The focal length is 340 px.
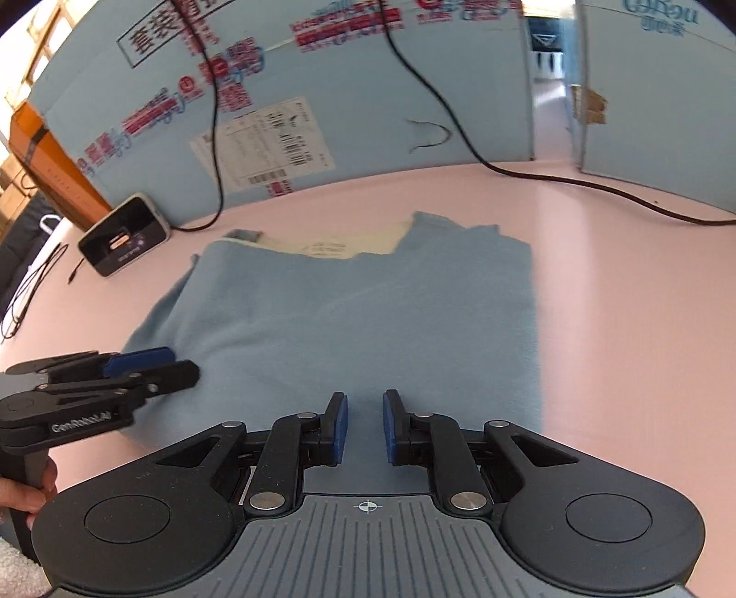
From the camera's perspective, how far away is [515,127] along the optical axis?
21.5 centimetres

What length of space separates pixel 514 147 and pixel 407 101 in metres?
0.091

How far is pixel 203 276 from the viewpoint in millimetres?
237

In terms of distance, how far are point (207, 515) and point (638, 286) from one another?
0.722 feet

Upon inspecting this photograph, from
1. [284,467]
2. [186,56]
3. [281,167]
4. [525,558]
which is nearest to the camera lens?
[525,558]

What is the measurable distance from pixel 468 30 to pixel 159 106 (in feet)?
0.871

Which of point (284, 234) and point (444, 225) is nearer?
point (444, 225)

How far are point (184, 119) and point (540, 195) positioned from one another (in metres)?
0.307

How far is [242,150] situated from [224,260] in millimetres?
114

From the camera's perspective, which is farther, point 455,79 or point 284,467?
point 455,79

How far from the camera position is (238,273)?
0.768 feet

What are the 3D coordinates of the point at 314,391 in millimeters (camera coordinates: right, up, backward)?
(-26, -34, -157)

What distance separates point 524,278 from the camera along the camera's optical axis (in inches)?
6.82

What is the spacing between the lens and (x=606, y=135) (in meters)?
0.179

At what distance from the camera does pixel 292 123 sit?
0.804 feet

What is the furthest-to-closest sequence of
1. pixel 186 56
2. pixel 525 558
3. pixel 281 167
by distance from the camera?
pixel 281 167 → pixel 186 56 → pixel 525 558

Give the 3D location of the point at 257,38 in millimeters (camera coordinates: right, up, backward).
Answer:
(-82, 205, -180)

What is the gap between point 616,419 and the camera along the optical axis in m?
0.125

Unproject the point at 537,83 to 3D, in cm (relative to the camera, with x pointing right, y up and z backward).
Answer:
(21.0, 29.3, -31.6)

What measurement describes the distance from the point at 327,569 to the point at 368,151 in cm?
28.1

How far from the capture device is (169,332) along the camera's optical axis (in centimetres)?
22.9

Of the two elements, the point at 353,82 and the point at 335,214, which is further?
the point at 335,214

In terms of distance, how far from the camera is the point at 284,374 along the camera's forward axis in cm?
16.6
